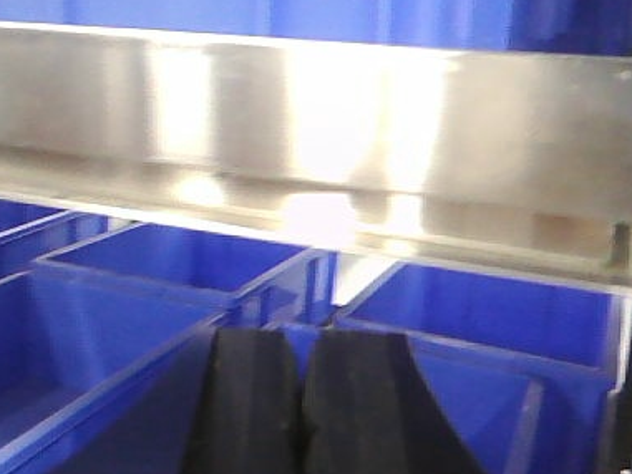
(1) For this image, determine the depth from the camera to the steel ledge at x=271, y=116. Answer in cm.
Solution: The depth is 41.2 cm.
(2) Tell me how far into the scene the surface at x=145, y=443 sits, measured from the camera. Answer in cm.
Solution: Its depth is about 8.5 cm.
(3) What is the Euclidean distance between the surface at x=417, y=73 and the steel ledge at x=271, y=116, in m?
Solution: That's roughly 0.078 m.
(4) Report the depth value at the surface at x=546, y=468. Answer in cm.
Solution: The depth is 95.7 cm.
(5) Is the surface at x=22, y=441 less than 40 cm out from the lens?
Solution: No.
